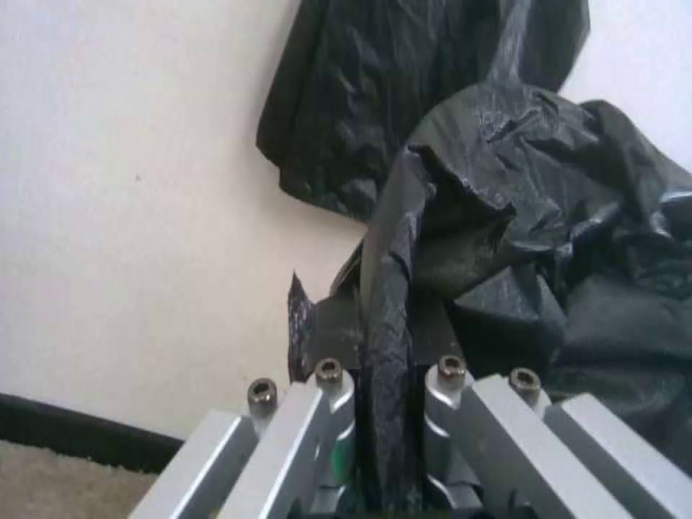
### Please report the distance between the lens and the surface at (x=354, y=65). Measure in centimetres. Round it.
35 centimetres

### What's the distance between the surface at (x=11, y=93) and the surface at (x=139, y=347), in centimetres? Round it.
25 centimetres

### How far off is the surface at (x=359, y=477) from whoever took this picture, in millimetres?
104 millimetres

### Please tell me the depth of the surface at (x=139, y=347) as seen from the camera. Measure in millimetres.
466 millimetres

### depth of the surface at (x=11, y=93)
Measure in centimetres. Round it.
33 centimetres

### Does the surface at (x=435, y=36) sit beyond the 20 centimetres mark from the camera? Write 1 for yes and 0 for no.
1

